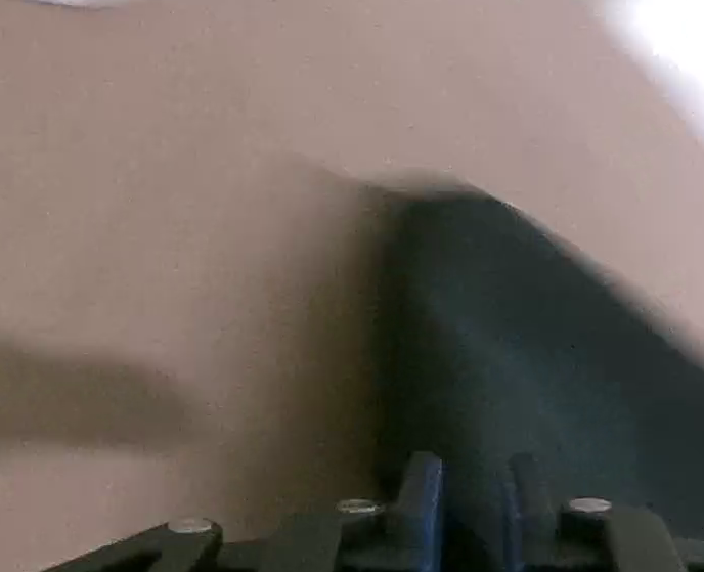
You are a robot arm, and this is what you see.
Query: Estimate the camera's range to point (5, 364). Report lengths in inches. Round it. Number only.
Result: 7
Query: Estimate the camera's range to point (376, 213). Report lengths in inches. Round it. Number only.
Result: 11
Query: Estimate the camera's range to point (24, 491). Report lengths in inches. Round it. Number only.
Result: 6
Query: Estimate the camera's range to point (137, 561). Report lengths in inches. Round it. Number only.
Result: 4
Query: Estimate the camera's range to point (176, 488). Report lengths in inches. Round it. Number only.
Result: 7
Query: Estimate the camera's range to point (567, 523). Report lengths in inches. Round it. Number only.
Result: 4
